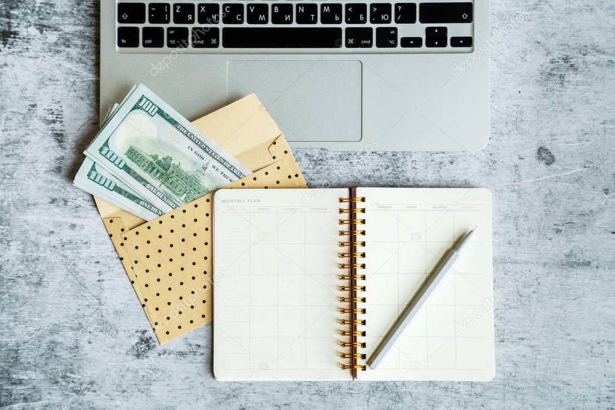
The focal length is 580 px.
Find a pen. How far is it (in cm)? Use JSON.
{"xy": [419, 301], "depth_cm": 43.6}
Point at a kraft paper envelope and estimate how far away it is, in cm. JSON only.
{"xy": [189, 226], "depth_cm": 45.0}
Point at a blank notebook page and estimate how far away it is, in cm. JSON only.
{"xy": [408, 267], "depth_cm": 44.4}
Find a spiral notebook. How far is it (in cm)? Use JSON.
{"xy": [348, 283], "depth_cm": 44.6}
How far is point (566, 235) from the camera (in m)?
0.454
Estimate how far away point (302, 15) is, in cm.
43.5
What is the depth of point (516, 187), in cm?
45.5
